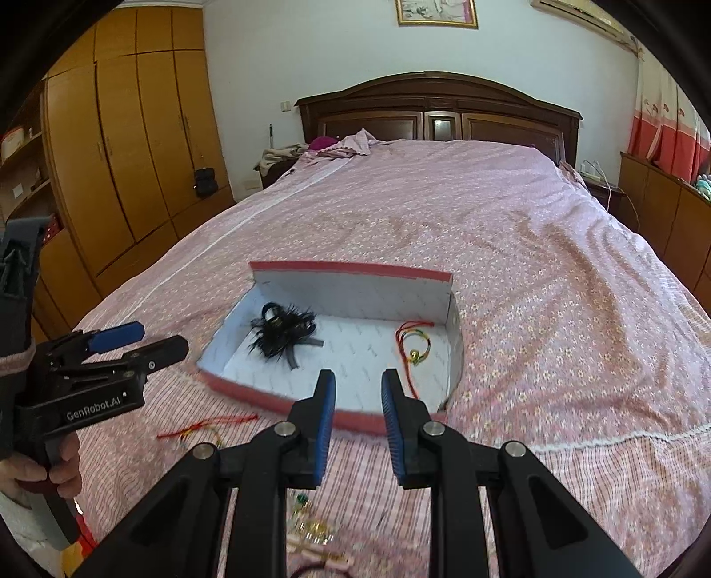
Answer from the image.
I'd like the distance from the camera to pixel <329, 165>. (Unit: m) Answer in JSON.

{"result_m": 1.255}

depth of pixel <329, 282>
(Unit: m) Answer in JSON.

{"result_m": 0.348}

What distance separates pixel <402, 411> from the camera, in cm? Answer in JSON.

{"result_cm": 8.8}

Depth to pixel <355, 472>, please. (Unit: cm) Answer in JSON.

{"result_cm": 21.3}

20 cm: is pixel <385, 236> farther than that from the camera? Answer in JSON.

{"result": true}

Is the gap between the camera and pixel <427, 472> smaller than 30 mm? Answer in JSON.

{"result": false}

